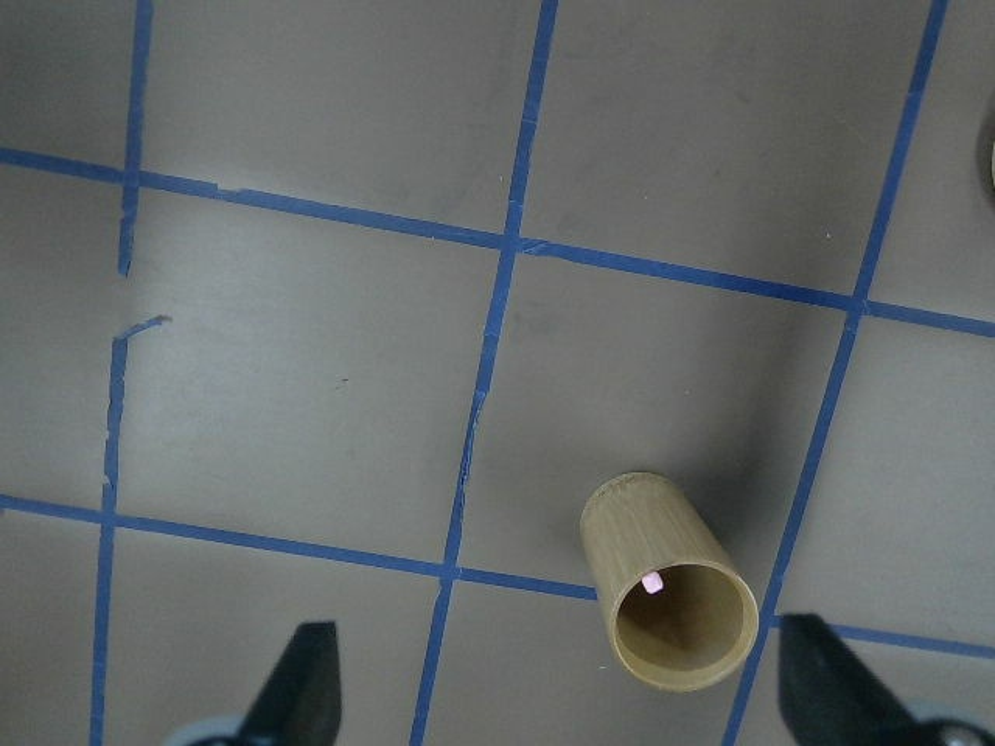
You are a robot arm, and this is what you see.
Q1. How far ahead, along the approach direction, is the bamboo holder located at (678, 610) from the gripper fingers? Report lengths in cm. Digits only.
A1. 29

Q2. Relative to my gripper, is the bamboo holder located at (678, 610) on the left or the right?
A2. right

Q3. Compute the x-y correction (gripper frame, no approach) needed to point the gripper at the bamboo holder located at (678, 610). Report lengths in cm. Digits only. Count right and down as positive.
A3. (10, 13)

